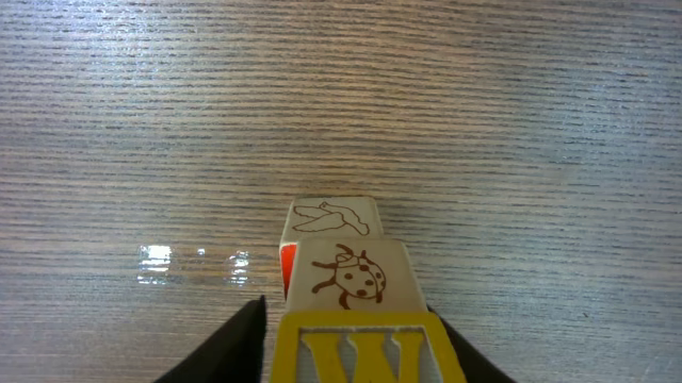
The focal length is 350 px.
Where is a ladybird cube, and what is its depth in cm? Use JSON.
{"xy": [354, 275], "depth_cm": 7.7}
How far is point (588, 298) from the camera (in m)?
0.142
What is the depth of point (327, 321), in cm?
6.4
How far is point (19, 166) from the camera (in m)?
0.118
